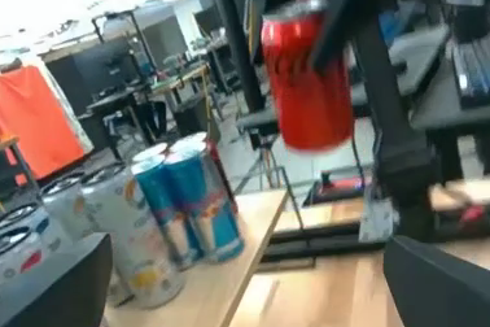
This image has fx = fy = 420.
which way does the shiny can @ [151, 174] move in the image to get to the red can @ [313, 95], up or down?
up

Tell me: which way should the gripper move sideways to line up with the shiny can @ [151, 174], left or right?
left

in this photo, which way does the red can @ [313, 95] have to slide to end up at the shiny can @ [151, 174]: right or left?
left

